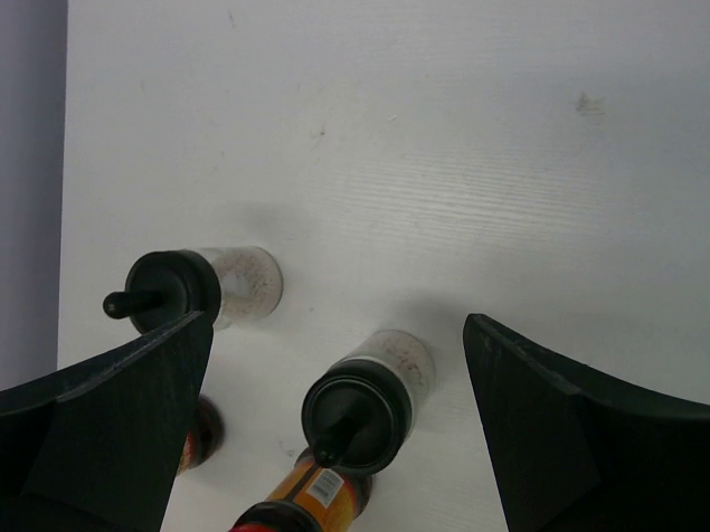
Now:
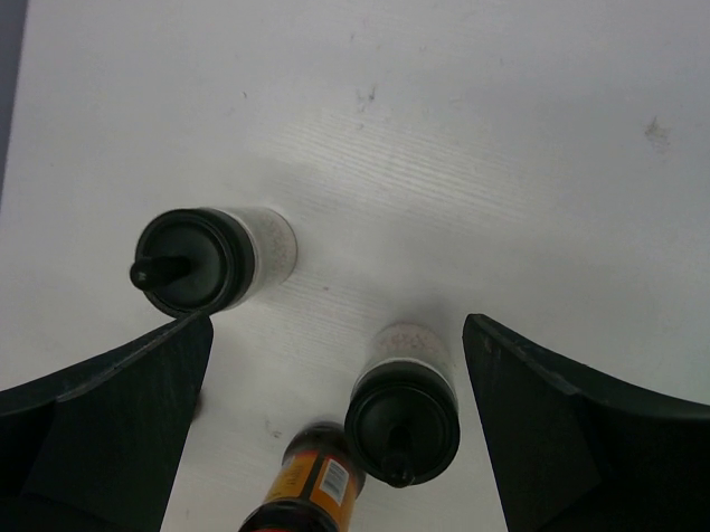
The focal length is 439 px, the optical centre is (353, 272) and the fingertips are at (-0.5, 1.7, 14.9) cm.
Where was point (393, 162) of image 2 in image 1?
[349, 185]
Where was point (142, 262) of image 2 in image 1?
[114, 295]
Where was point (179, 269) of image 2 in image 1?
[152, 301]
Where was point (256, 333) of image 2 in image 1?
[257, 359]
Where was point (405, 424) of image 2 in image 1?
[354, 414]
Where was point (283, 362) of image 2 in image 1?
[285, 384]
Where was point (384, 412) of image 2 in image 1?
[334, 405]
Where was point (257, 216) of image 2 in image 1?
[237, 252]
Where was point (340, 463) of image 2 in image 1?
[336, 471]
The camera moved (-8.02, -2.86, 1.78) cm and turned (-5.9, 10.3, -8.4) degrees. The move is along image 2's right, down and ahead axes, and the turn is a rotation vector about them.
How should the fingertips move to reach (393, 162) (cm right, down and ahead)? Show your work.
Match in image 1: (349, 185)
Lens distortion: small
With the camera's turn undone = (349, 185) rotated by (5.9, -10.3, 8.4) degrees = (285, 130)
Parallax in x = 285 - 393 = -108 px
Pixels from centre = 285 - 353 = -68 px
Depth = (focal length × move right - pixels from centre × move ahead) / parallax = (439 × (-8.02) - (-68) × 1.78) / (-108) = (-3520.78 - (-121.04)) / (-108) = -3399.74 / (-108) = 31.5 cm
Right of the camera = (x - centre x) × depth / focal length = (393 - 353) × 31.5 / 439 = 2.9 cm
Down from the camera = (y - centre y) × depth / focal length = (162 - 272) × 31.5 / 439 = -7.9 cm
From the fingertips = (right, down, depth) - fingertips = (2.9, -7.9, 31.5) - (-0.5, 1.7, 14.9) = (3.4, -9.6, 16.6) cm
Is that point where the fingertips would close? no
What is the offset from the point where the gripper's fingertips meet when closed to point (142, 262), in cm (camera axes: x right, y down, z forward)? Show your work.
Match in image 1: (114, 295)
Lens distortion: small
With the camera's turn undone = (114, 295) rotated by (5.9, -10.3, 8.4) degrees = (1, 204)
Parallax in x = 1 - 142 = -141 px
Pixels from centre = 1 - 353 = -352 px
Depth = (focal length × move right - pixels from centre × move ahead) / parallax = (439 × (-8.02) - (-352) × 1.78) / (-141) = (-3520.78 - (-626.56)) / (-141) = -2894.22 / (-141) = 20.5 cm
Right of the camera = (x - centre x) × depth / focal length = (142 - 353) × 20.5 / 439 = -9.9 cm
Down from the camera = (y - centre y) × depth / focal length = (262 - 272) × 20.5 / 439 = -0.5 cm
From the fingertips = (right, down, depth) - fingertips = (-9.9, -0.5, 20.5) - (-0.5, 1.7, 14.9) = (-9.4, -2.2, 5.6) cm
Is that point where the fingertips would close? no
